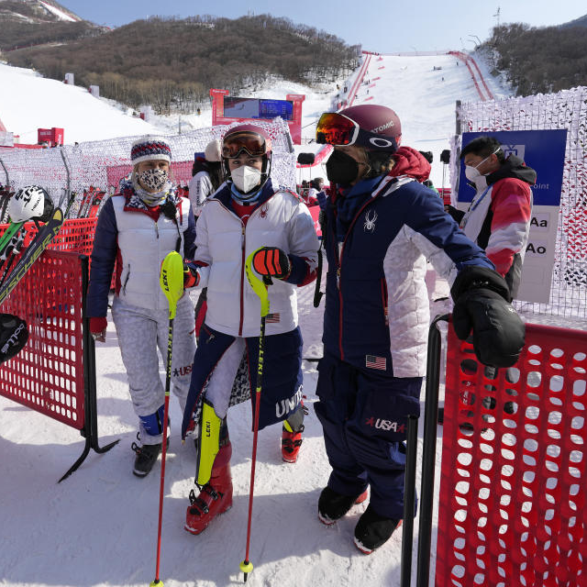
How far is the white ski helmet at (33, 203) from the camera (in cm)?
272.3
